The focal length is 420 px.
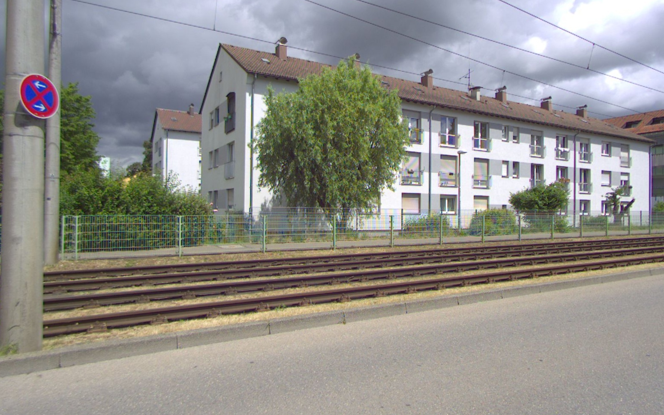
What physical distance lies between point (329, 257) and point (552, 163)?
104 feet

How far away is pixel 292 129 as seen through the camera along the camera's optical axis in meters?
18.2

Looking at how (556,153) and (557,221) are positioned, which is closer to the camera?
(557,221)

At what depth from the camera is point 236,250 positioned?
12404 mm

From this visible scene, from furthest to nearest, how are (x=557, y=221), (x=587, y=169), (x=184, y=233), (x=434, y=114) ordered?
(x=587, y=169) > (x=434, y=114) > (x=557, y=221) > (x=184, y=233)

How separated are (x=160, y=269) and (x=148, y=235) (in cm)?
167

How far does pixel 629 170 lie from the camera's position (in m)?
43.6

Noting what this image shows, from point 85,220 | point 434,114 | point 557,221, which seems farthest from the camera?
point 434,114

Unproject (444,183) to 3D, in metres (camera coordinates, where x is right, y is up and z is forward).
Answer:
(8.13, 1.70, 30.76)

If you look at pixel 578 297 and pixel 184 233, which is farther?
pixel 184 233

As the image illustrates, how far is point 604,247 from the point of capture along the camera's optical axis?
54.7ft

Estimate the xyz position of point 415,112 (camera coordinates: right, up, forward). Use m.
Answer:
(5.81, 6.35, 29.57)

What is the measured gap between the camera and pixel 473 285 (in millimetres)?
7587

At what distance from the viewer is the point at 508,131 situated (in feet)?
112

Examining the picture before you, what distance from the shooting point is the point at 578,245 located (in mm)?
16680

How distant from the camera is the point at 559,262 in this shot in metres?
10.9

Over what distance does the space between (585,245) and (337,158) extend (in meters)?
10.7

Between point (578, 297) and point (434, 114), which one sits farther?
point (434, 114)

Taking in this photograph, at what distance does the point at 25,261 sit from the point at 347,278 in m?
7.58

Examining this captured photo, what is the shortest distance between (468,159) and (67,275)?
93.0ft

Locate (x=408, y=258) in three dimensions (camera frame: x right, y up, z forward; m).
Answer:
(2.19, -1.40, 12.23)

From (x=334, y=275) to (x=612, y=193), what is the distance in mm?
34679

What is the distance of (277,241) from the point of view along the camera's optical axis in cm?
1489
